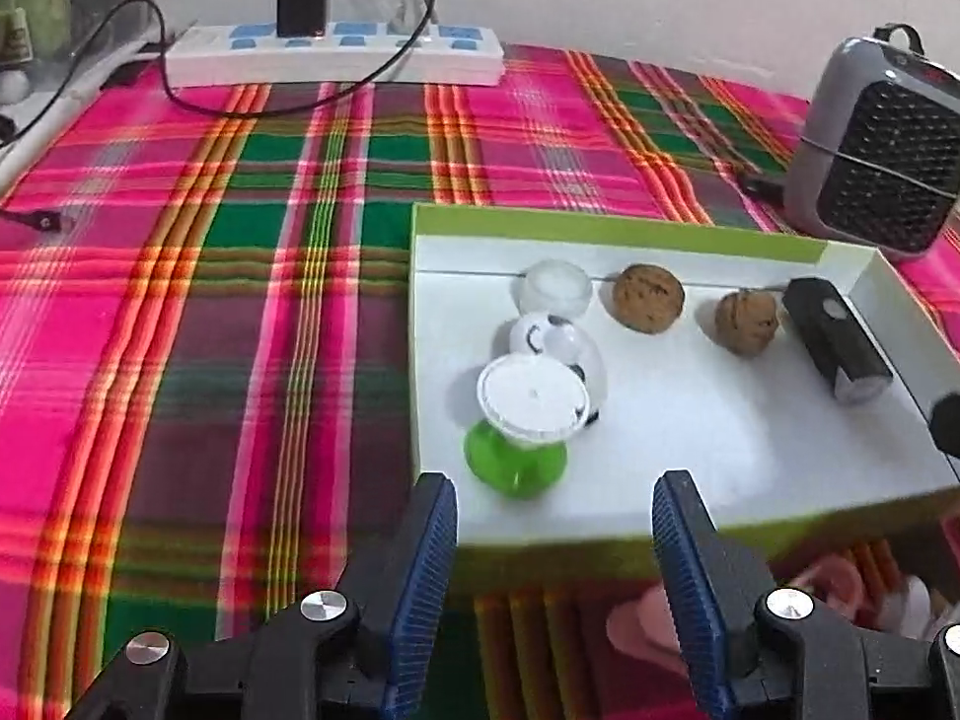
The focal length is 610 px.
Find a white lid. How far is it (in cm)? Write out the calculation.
Position in the image: (534, 399)
Edge pixels: (478, 399), (588, 399)
Apparent size = 588 - 478 = 110 px
Actual size ≈ 3.3 cm
Depth = focal length · actual size / apparent size = 610 · 3.3 / 110 = 18.3 cm
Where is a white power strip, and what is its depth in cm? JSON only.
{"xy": [210, 56], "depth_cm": 34.6}
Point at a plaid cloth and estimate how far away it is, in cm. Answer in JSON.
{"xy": [150, 417], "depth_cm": 17.7}
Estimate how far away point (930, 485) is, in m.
0.22
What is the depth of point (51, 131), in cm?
29.0
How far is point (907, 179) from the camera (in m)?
0.31
